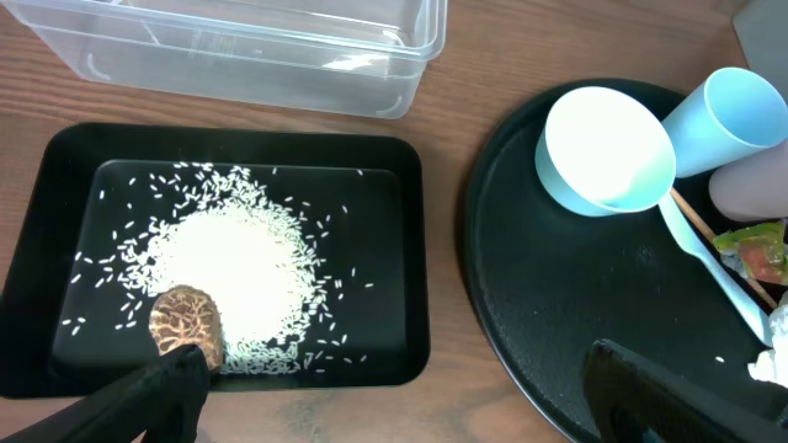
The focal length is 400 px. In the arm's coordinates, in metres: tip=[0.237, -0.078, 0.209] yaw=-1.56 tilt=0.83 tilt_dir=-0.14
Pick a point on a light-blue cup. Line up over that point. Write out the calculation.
Light-blue cup: pixel (704, 123)
Going straight down, the gripper lands at: (347, 368)
Offset right in the picture: about 0.275 m
Offset up in the picture: about 0.189 m
Picture right, in the arm's axes = (cos(yaw), sin(yaw)) = (cos(-1.56), sin(-1.56)) = (0.011, -1.000)
Picture up, in the arm's axes = (-sin(yaw), cos(yaw)) = (1.000, 0.011)
Move = offset right * picture right + offset up * picture up = 0.275 * (0.011, -1.000) + 0.189 * (1.000, 0.011) = (0.192, -0.273) m
Target = tip + move = (0.237, -0.078) + (0.192, -0.273) = (0.429, -0.351) m
Length of the move = sqrt(0.192^2 + (-0.273)^2) = 0.334 m
Already lined up (within 0.02 m)? 0.334 >= 0.02, so no
